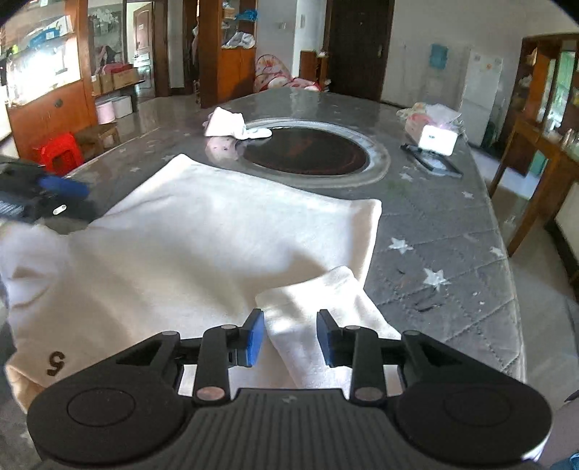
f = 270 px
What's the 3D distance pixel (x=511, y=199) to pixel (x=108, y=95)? Roughly 511.3 centimeters.
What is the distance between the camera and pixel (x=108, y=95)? Roughly 271.9 centimeters.
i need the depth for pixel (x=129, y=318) Roughly 17.4 centimeters.
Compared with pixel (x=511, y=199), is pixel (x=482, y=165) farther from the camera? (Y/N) Y.
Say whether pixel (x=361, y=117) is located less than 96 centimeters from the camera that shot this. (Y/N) Y.
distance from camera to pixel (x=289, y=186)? Roughly 31.5 centimeters.
